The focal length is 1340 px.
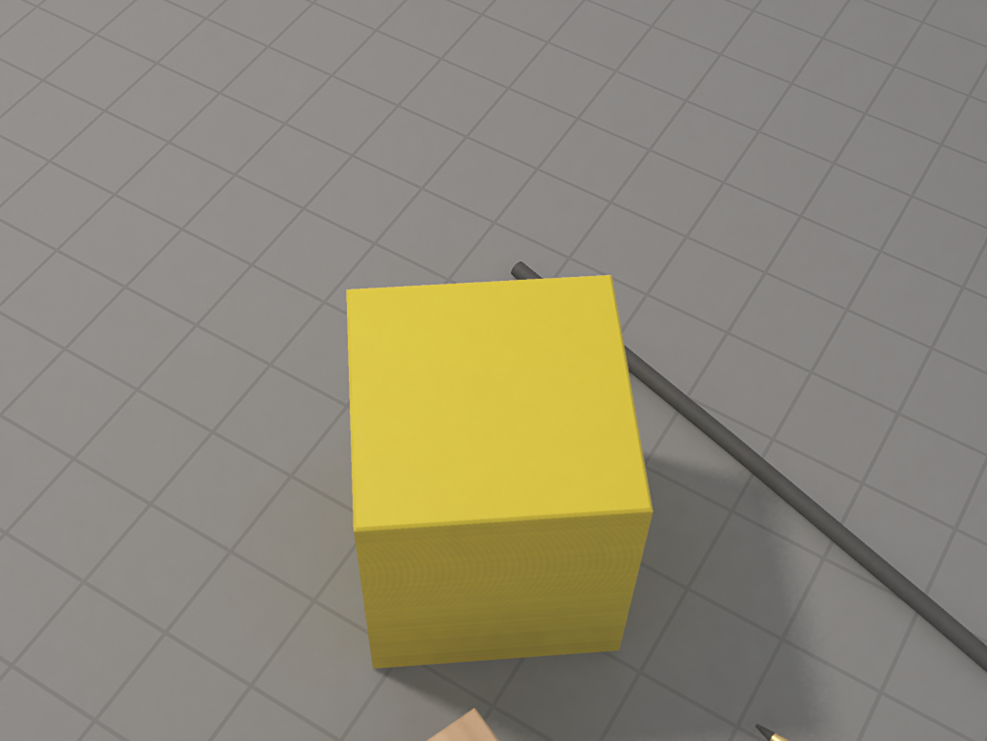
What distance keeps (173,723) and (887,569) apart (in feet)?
0.545

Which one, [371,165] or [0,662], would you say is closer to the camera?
[0,662]

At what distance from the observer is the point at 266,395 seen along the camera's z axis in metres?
0.343

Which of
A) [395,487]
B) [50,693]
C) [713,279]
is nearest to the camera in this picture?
[395,487]

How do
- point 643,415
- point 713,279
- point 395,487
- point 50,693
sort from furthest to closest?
1. point 713,279
2. point 643,415
3. point 50,693
4. point 395,487

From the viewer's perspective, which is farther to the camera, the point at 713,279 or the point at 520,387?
the point at 713,279

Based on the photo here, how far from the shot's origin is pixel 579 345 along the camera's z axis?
0.272 meters

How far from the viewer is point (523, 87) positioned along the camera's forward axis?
0.409 meters

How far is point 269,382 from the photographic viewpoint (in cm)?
34.5

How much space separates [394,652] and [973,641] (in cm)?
13.1

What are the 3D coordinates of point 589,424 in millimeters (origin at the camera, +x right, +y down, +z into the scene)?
(19, 10, 261)

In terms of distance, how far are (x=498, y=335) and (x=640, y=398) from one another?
0.269 feet

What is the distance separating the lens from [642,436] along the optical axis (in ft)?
1.110

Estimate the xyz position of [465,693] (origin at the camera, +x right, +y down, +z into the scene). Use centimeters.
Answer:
(-0.6, 7.2, 29.9)

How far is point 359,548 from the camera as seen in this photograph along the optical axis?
0.831 feet

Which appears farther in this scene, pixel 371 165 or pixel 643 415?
pixel 371 165

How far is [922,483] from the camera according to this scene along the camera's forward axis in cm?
33.2

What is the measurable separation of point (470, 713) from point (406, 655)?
0.034 m

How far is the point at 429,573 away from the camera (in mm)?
264

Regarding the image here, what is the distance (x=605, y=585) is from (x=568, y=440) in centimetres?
3.6

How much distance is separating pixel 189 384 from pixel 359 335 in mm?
89

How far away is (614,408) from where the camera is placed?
0.864 ft

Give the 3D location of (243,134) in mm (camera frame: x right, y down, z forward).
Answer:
(-74, -69, 395)
